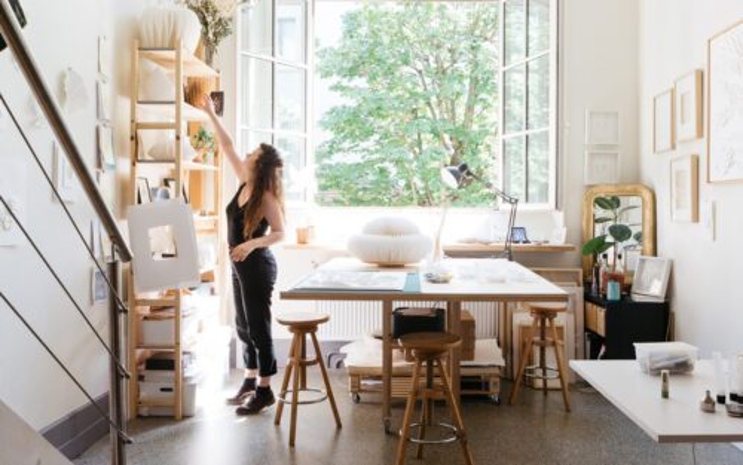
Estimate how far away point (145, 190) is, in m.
3.732
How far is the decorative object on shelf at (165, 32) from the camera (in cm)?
369.9
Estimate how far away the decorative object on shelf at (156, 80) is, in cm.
371.3
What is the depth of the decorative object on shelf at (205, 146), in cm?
420.7
